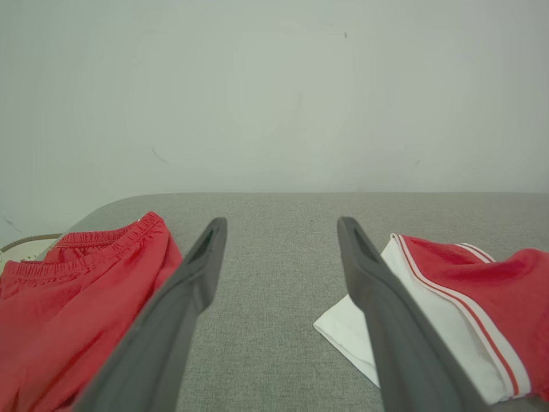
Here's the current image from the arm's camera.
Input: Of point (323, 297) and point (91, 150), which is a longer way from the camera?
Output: point (91, 150)
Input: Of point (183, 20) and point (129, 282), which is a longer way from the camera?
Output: point (183, 20)
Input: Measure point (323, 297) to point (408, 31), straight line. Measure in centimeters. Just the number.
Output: 49.8
